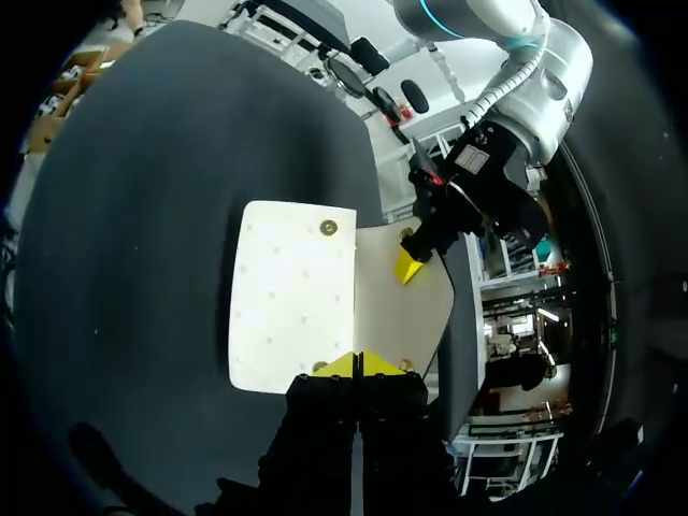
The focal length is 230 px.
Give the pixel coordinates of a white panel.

column 291, row 306

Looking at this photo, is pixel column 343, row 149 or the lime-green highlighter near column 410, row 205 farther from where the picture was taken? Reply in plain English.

I can't answer that: there isn't a lime-green highlighter in the photo.

